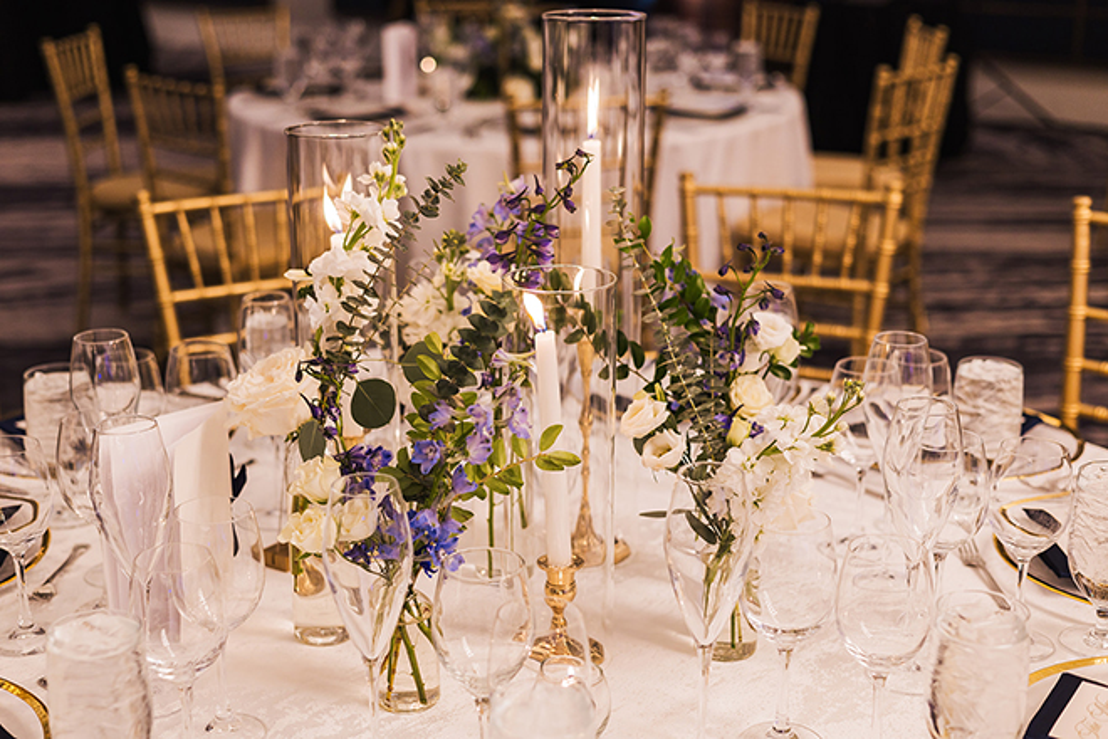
The span of the gold candlestick holder at (x=558, y=618) along its longest direction is 0.09 meters.
Edge to edge, the wine glass at (x=1031, y=508) spans 0.08 meters.
The overall length of the floral centerpiece at (x=435, y=365) works out to 0.47 meters.
Tip to tip, the glass cylinder vase at (x=580, y=410) measures about 0.34 meters.
Along the camera's viewing axis, the floral centerpiece at (x=435, y=365) is 1.52 meters out.
